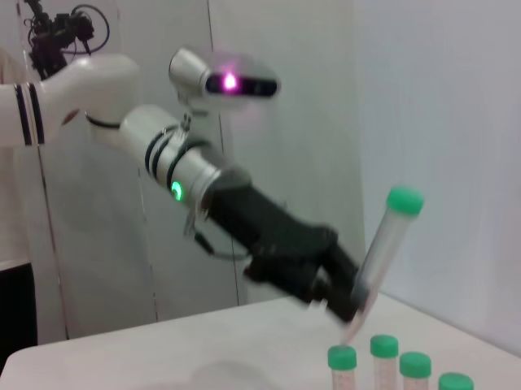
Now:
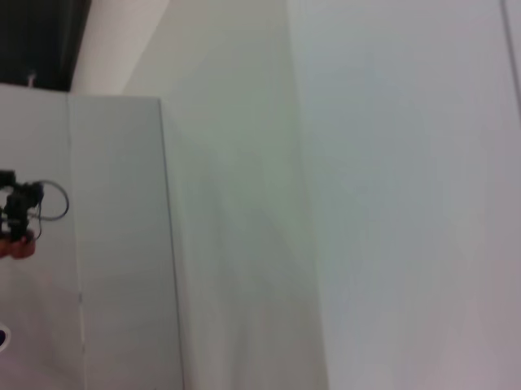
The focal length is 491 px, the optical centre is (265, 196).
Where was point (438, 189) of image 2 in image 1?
[477, 68]
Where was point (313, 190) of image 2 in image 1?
[359, 67]
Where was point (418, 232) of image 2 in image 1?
[455, 109]
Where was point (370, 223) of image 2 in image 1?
[412, 100]
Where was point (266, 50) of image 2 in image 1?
out of view
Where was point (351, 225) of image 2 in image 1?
[393, 102]
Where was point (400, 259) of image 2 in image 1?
[436, 134]
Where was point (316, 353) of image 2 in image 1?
[353, 217]
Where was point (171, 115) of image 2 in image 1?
out of view
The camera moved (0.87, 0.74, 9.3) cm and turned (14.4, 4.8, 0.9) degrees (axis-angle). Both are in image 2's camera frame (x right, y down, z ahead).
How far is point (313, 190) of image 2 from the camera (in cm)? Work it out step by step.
In image 1: (359, 67)
Lens distortion: small
Corrected for the turn = (359, 67) rotated by (-14.4, -4.8, -0.9) degrees = (313, 193)
Parallax in y = 193 - 190 = 3 px, too small to triangulate
Depth ~ 95.7 cm
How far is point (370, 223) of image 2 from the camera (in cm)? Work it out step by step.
In image 1: (412, 100)
Lens distortion: small
Corrected for the turn = (412, 100) rotated by (-14.4, -4.8, -0.9) degrees = (365, 223)
Parallax in x = 365 - 370 = -5 px, too small to triangulate
Depth ~ 79.7 cm
